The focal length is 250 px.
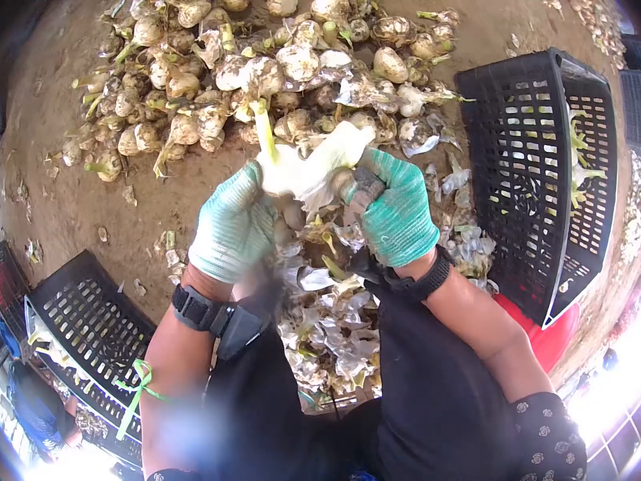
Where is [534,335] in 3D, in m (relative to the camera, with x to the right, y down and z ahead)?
(0.399, 0.179, 0.300)

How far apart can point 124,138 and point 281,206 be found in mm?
307

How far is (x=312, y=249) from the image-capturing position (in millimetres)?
428

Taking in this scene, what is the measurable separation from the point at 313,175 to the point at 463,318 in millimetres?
188

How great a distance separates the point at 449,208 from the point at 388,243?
321 mm

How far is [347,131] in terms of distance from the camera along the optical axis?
5.96 inches

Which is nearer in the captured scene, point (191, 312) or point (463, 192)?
point (191, 312)

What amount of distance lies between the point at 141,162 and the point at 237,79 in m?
0.258

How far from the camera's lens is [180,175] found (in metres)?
0.359

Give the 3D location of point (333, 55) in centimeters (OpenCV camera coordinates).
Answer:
(1.4, -22.8, 24.0)

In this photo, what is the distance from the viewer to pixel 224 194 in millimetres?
191

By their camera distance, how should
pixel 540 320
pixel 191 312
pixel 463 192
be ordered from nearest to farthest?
pixel 191 312 → pixel 540 320 → pixel 463 192

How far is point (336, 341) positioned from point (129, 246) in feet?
1.464

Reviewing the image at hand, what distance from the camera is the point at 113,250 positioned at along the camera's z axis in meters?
0.387

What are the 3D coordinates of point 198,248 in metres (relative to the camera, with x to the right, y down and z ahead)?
(-0.109, 0.007, 0.201)

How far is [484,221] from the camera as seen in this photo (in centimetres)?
41.3

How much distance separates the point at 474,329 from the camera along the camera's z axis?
19.5cm

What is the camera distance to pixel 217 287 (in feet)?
0.710

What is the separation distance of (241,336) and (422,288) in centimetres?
17.4

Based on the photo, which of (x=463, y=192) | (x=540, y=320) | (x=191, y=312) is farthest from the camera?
(x=463, y=192)

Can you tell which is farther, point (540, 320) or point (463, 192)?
point (463, 192)

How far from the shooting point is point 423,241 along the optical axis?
0.570ft
